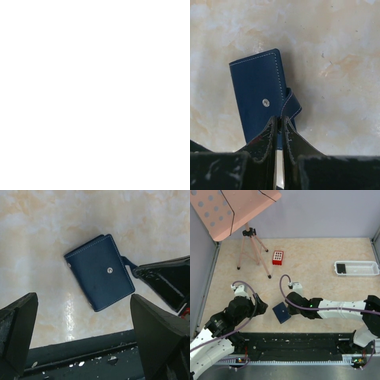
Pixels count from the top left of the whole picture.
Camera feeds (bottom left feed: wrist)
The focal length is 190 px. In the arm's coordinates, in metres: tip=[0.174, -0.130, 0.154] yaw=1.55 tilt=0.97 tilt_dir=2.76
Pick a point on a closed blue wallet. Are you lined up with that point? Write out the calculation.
Closed blue wallet: pixel (99, 272)
Spot straight below the gripper: (37, 288)
Gap right in the image ≈ 0.090 m
Gap up in the image ≈ 0.024 m
Image right, in the arm's axes = (cos(yaw), sin(yaw)) = (cos(1.55), sin(1.55)) = (0.021, 1.000)
Image up, in the arm's axes = (-sin(yaw), cos(yaw)) = (-1.000, 0.021)
Move = gap right · image right + gap up · image up = 0.090 · (0.021, 1.000) + 0.024 · (-1.000, 0.021) = (-0.022, 0.091) m
Goal = tip + move = (0.174, -0.130) + (-0.022, 0.091) = (0.152, -0.039) m
Length of the move = √((-0.022)² + 0.091²) = 0.094 m
Lined up (within 0.02 m)? 0.094 ≥ 0.02, so no
